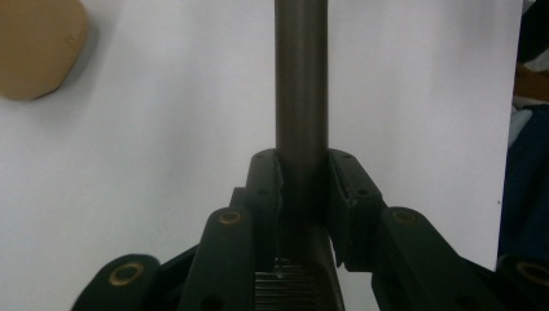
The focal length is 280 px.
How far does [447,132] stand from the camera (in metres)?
0.201

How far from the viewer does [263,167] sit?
82 millimetres

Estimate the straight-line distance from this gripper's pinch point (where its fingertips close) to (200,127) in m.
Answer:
0.097

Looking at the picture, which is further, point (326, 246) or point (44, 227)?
point (44, 227)

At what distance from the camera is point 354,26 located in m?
0.211

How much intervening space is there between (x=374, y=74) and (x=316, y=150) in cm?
14.8

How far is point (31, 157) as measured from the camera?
173 mm

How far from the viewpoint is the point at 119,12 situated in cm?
19.6

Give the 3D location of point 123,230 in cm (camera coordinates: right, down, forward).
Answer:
(-9.2, 4.5, 17.0)

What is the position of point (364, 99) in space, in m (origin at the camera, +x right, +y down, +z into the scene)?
(0.064, -0.040, 0.200)

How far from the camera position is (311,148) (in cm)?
8.2

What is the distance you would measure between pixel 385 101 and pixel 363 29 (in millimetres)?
59

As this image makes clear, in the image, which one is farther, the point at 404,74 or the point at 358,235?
the point at 404,74

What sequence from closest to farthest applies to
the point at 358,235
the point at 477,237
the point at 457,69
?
the point at 358,235, the point at 477,237, the point at 457,69

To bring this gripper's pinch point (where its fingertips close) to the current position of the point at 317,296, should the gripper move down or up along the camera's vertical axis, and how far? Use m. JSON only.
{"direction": "down", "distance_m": 0.033}

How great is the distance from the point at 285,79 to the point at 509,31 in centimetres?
24.5

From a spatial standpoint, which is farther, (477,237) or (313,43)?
(477,237)

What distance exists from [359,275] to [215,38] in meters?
0.187

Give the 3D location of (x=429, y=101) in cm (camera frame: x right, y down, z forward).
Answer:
(11.3, -4.0, 20.4)

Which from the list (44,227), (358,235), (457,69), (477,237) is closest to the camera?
(358,235)

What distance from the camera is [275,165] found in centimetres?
8.4

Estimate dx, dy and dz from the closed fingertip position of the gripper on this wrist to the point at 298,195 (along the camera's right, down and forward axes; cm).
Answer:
(-0.2, 0.4, -2.8)

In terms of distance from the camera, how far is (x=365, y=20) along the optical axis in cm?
21.4

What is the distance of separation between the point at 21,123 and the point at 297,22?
0.193m

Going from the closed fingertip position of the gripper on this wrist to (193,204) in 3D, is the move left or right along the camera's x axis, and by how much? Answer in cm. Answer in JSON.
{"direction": "left", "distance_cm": 6.1}

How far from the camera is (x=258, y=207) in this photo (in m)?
0.069

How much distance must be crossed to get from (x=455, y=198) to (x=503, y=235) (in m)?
0.130
